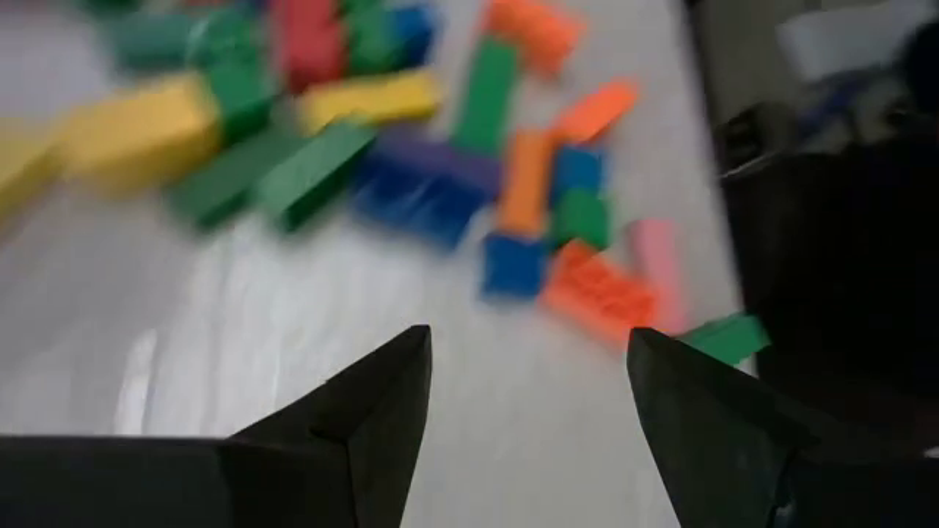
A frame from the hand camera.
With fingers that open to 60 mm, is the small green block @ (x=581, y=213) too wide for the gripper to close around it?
No
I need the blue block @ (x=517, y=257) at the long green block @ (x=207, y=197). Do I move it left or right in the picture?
Left
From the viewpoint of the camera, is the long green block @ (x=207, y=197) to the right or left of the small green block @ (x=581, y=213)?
Left
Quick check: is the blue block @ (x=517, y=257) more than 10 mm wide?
Yes
